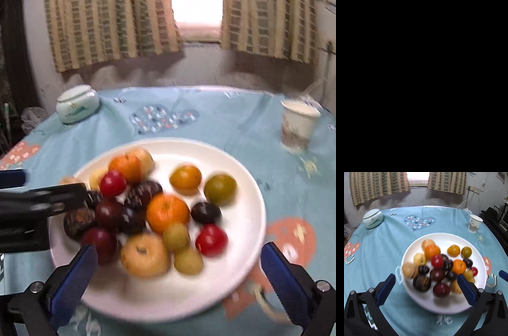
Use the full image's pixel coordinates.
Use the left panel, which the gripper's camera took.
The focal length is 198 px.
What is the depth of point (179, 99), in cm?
48.9
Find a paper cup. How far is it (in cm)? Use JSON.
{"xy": [297, 126], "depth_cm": 27.6}
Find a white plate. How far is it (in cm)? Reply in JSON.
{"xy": [250, 185], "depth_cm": 22.8}
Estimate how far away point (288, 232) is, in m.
0.206
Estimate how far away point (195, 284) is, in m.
0.172
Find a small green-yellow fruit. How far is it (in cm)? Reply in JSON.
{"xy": [175, 236], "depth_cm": 17.3}
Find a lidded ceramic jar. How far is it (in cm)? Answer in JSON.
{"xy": [78, 104], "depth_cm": 45.9}
